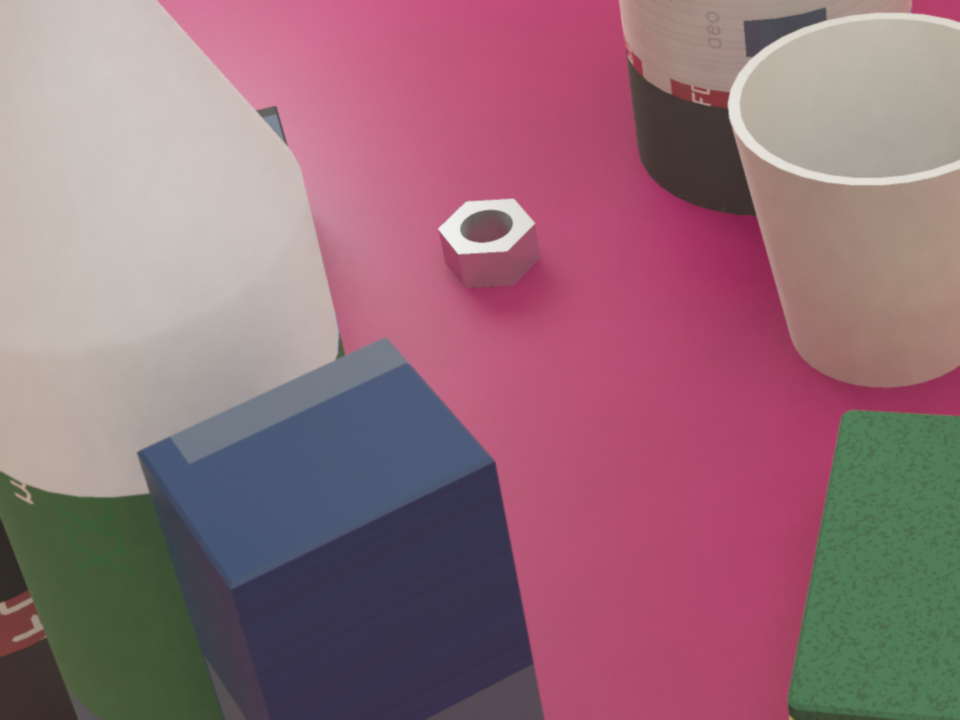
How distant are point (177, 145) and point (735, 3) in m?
0.29

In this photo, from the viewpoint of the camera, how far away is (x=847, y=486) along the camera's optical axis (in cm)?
57.9

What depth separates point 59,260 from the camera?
0.41 meters

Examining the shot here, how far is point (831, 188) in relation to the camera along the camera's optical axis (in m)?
0.60

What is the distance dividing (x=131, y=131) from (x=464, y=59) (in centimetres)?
40.9

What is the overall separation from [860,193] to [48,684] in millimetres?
237

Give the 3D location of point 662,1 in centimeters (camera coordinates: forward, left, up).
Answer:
(68.6, -5.3, 10.4)

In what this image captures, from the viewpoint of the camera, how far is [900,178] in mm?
596

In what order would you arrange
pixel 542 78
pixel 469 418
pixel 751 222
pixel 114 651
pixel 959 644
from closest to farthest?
pixel 114 651 < pixel 959 644 < pixel 469 418 < pixel 751 222 < pixel 542 78

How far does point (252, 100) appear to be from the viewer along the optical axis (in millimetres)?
810

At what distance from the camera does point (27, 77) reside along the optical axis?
40.4cm

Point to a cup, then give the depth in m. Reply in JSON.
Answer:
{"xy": [860, 234], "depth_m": 0.610}

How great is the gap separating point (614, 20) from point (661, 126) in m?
0.11

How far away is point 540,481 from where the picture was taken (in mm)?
647

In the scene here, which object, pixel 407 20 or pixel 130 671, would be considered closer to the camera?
pixel 130 671

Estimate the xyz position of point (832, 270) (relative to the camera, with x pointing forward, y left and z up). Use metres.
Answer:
(0.625, -0.093, 0.024)

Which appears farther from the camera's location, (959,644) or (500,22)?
(500,22)

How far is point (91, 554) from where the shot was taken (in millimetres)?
454
